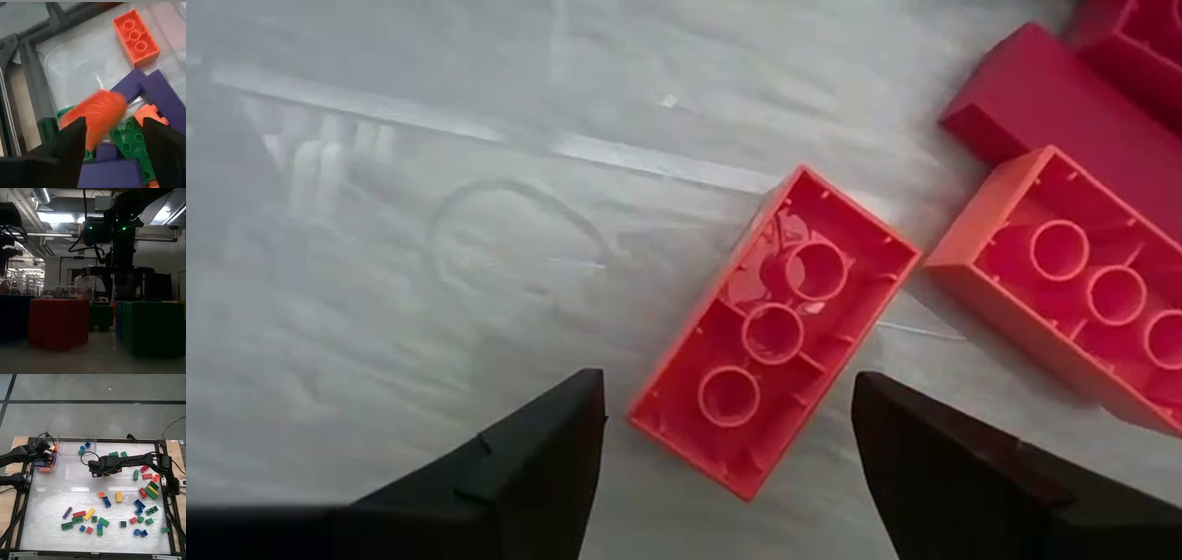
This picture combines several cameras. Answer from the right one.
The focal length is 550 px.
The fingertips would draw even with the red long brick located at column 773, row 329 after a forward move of 1.2 cm.
